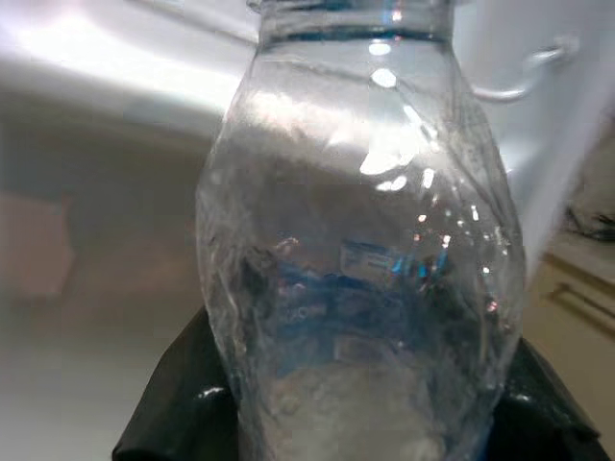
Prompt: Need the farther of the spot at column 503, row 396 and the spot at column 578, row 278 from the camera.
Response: It would be the spot at column 578, row 278.

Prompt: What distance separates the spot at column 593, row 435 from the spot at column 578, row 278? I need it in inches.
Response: Roughly 38.2 in.

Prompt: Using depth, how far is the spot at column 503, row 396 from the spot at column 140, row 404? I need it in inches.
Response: Roughly 2.3 in.

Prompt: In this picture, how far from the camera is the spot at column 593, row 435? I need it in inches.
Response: Somewhere near 2.4 in.

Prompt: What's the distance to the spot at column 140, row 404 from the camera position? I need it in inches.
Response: Around 2.3 in.

